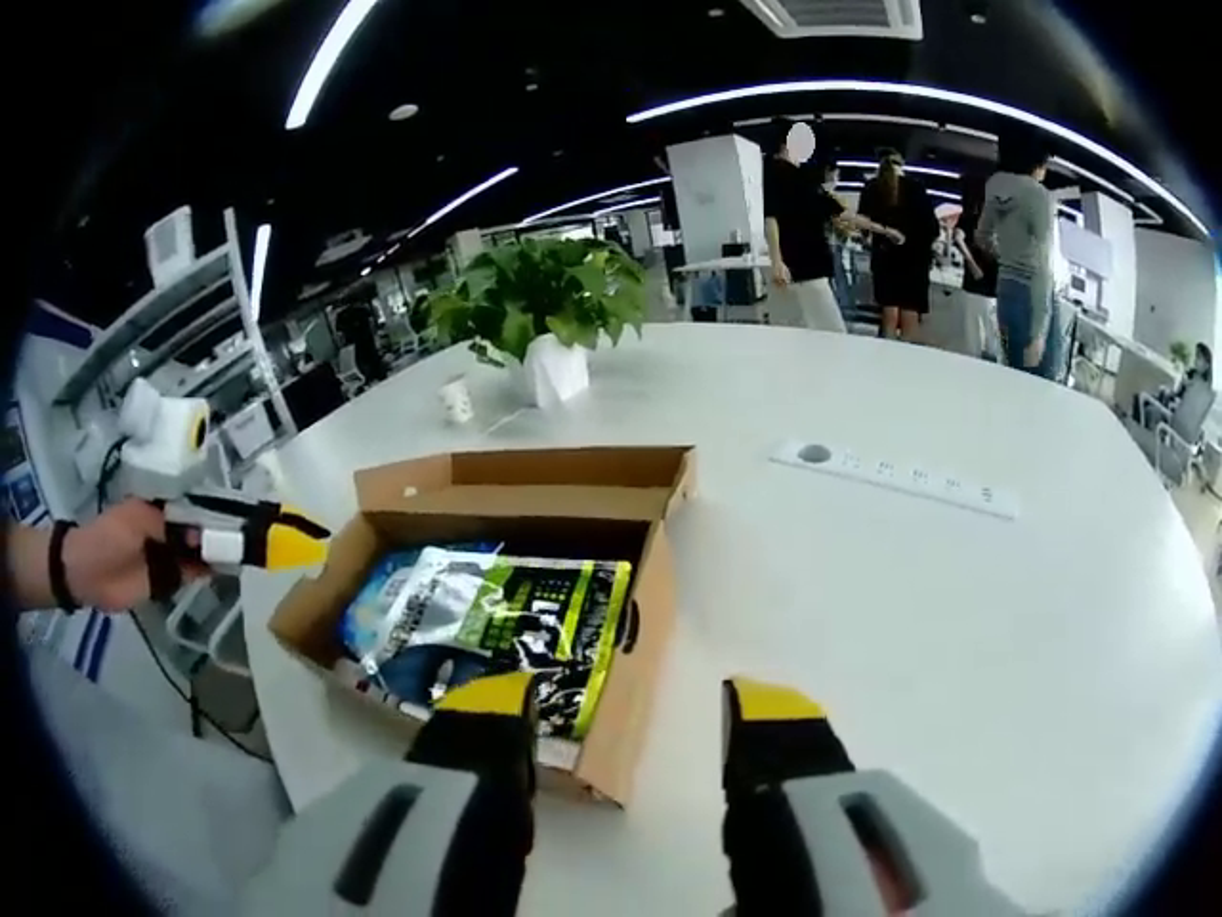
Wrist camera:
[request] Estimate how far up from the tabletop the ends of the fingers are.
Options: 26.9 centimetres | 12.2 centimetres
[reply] 12.2 centimetres
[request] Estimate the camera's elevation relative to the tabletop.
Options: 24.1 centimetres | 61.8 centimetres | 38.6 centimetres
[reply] 24.1 centimetres
